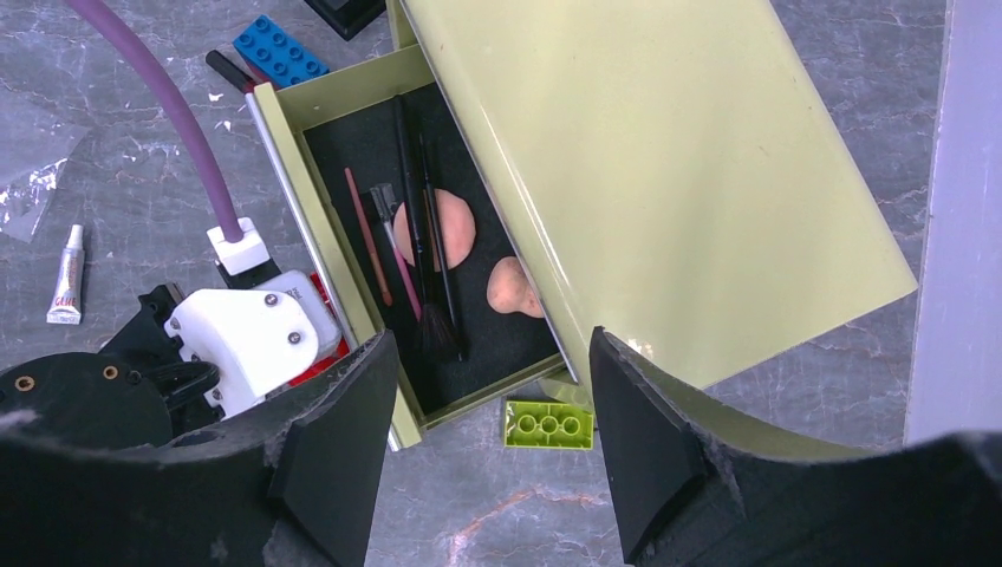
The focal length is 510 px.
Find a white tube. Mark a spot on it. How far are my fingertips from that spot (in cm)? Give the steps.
Where the fingertips would meet: pixel (493, 342), depth ≈ 15.0 cm
White tube: pixel (64, 313), depth ≈ 35.8 cm
Forward = object depth - fingertip depth = 35.8 - 15.0 = 20.8 cm
Right of the fingertips ≈ -30.5 cm
Down from the fingertips ≈ 0.3 cm
Straight-line distance = √(forward² + right² + down²) = √(20.8² + (-30.5)² + 0.3²) = 36.9 cm
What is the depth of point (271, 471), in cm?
6.7
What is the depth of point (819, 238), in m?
0.213
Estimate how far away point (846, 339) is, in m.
0.421
